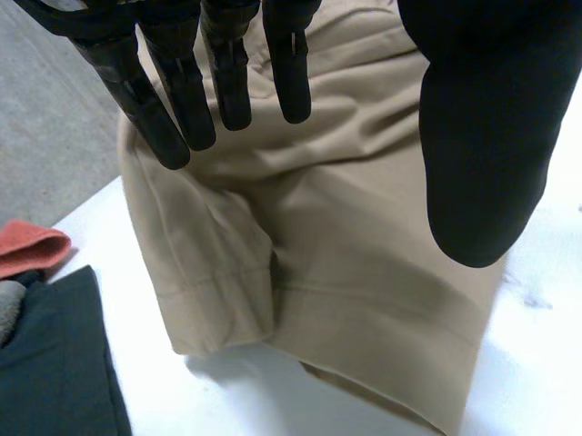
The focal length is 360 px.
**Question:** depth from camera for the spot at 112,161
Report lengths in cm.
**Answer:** 61.8 cm

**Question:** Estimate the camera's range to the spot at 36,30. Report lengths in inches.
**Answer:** 19.5 in

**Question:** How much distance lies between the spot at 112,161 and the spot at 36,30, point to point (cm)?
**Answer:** 20.8 cm

